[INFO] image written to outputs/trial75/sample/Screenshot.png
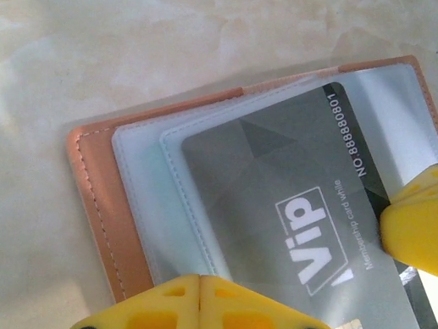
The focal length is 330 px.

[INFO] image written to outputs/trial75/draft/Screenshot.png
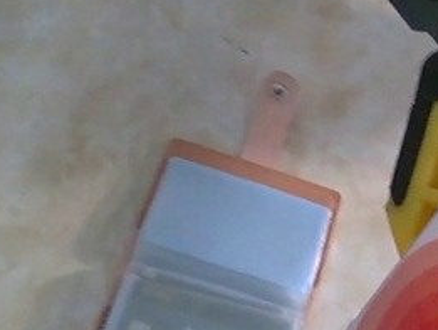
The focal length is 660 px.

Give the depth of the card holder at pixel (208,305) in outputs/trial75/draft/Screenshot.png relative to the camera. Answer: around 34.3 centimetres
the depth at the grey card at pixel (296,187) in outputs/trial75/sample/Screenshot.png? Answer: around 10.2 centimetres
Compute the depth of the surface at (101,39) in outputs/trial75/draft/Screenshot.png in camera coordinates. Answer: around 41.1 centimetres
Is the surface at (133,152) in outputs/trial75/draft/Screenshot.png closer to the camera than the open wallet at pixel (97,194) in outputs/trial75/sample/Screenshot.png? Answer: no
